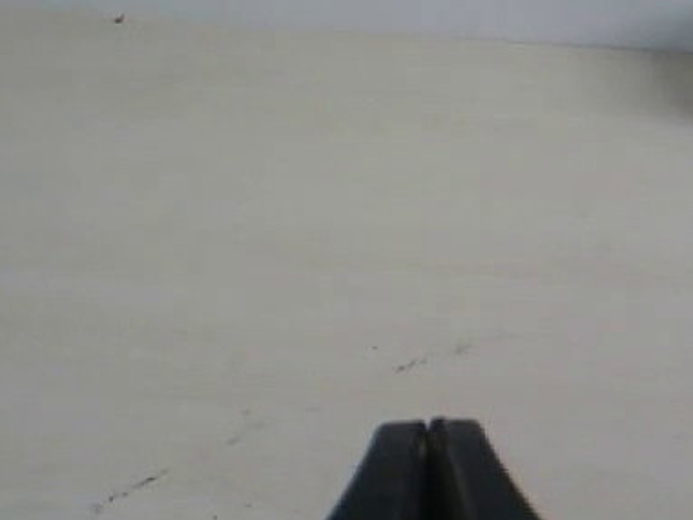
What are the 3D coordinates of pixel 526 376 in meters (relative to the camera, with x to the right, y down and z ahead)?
(0.076, 0.049, 0.375)

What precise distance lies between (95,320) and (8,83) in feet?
0.85

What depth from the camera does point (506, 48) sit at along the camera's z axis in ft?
2.15

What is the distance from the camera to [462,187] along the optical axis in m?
0.50

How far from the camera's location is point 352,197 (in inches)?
19.25

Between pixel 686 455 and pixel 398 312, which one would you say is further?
pixel 398 312

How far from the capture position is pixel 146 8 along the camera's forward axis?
69.1cm

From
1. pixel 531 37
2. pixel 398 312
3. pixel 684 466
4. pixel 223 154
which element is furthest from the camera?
pixel 531 37

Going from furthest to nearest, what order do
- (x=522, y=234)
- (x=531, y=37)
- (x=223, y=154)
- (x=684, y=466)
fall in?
(x=531, y=37) → (x=223, y=154) → (x=522, y=234) → (x=684, y=466)

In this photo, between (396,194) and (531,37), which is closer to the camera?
(396,194)

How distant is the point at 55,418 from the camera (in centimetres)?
36.0

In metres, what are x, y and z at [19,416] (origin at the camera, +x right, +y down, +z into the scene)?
(-0.125, 0.060, 0.361)

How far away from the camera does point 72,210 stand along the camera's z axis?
0.48m

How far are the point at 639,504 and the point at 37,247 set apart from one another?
0.992 feet

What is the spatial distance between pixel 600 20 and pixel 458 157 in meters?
0.21

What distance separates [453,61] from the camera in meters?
0.64

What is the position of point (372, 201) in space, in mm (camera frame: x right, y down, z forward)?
(14, -32, 486)

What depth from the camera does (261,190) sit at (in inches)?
19.44

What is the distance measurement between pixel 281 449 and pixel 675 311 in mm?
195

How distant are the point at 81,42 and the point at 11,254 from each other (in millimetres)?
257

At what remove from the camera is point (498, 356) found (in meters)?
0.39

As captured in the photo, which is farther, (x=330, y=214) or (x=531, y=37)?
(x=531, y=37)

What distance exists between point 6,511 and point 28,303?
0.12 metres
